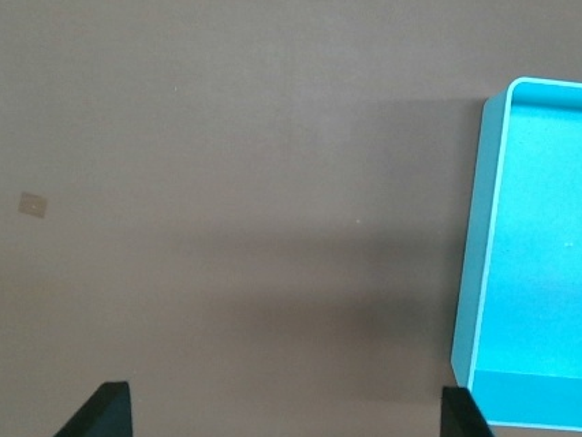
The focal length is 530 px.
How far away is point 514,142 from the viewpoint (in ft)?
1.778

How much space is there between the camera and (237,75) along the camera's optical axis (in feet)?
1.818

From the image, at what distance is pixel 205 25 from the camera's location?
549 mm

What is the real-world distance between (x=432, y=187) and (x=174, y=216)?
0.279m

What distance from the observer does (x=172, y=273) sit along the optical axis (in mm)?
590

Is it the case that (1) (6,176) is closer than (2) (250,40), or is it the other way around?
(2) (250,40)

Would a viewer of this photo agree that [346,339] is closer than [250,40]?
No

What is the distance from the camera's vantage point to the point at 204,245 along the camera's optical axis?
583 millimetres

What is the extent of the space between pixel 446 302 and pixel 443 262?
0.147 ft

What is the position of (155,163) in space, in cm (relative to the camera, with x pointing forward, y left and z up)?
(57.4, 14.4, 5.9)

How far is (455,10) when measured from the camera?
528mm

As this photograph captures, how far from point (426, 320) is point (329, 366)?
120 millimetres

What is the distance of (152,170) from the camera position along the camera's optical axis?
57.5cm

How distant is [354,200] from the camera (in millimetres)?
564

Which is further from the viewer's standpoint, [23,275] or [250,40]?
[23,275]

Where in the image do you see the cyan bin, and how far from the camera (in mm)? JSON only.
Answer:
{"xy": [482, 232], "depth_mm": 489}

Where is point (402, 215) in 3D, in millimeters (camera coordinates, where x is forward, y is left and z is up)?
(563, -120, 4)

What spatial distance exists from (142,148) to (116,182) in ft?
0.154
